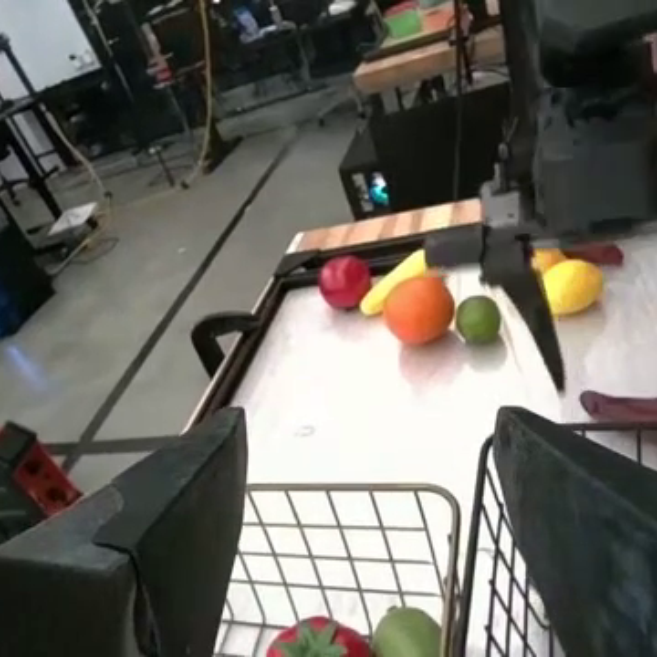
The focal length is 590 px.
- If the camera were pointing due south, would the yellow lemon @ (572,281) be west or east of the orange fruit @ (417,311)?
- west
- If the orange fruit @ (417,311) were knocked directly away from the yellow lemon, would it slide toward the right or left edge of the picture?
- left
